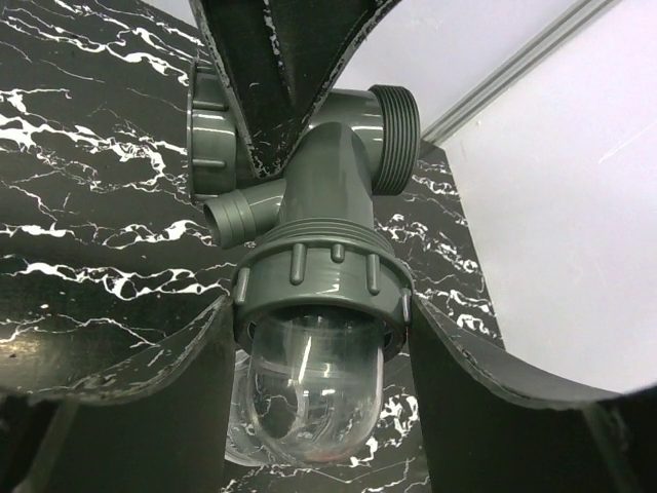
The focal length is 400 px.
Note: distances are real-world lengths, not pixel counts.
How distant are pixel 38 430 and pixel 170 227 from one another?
368 millimetres

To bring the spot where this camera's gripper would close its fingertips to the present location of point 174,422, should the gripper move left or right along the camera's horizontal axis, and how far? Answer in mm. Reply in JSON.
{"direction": "left", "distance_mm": 28}

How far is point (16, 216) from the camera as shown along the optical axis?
0.32m

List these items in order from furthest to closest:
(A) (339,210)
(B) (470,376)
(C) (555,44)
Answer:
(C) (555,44) > (A) (339,210) > (B) (470,376)

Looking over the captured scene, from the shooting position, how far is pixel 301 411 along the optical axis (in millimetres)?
122

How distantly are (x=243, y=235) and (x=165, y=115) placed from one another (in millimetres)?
347

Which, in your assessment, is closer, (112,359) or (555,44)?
(112,359)

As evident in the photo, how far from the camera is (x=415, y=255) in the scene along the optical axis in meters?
0.61

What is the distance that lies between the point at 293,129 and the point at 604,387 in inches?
22.82

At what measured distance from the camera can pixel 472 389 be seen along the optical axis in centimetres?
7.4

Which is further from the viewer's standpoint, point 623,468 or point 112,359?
point 112,359

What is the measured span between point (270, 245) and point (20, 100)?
367 mm

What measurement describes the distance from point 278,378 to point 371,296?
0.127ft

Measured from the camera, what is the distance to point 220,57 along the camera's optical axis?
14.4cm

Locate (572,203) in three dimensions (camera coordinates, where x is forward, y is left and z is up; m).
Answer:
(0.607, -0.365, 0.072)

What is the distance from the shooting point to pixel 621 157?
56.1 centimetres

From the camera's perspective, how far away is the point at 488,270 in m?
0.71

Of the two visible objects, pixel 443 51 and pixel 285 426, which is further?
pixel 443 51

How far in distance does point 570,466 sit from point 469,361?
3.5cm

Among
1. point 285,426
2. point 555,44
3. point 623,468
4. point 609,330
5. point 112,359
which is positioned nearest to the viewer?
point 623,468

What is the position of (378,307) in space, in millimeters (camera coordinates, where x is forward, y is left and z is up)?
(125, -14, -18)

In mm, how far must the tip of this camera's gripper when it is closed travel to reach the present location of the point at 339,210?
36

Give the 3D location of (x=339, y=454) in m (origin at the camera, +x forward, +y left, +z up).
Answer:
(0.127, -0.002, -0.065)

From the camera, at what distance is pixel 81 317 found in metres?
0.31

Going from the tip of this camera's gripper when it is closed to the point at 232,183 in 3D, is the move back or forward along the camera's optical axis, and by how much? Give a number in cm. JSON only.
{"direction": "forward", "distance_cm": 3.2}

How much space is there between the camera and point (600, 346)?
54.7 cm

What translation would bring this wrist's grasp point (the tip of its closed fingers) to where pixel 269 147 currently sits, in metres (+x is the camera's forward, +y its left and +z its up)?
(0.025, 0.026, 0.064)
